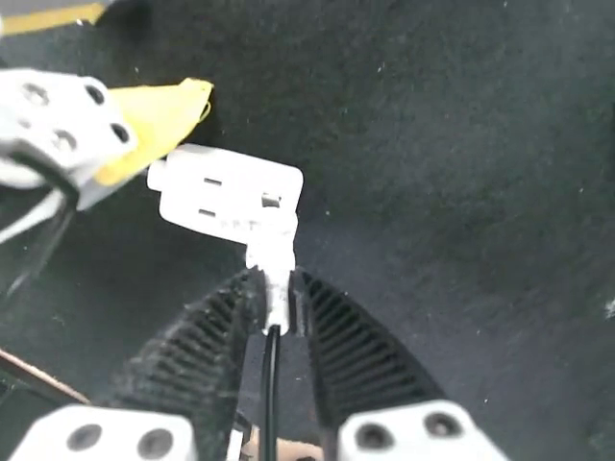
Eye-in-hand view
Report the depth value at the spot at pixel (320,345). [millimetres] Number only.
102

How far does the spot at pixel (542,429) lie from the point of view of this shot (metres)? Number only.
0.22

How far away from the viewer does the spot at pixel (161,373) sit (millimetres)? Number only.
89

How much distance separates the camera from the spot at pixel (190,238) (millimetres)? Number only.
184

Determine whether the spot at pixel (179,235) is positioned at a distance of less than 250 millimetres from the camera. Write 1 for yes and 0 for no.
1

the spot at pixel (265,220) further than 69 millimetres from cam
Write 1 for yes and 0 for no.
1

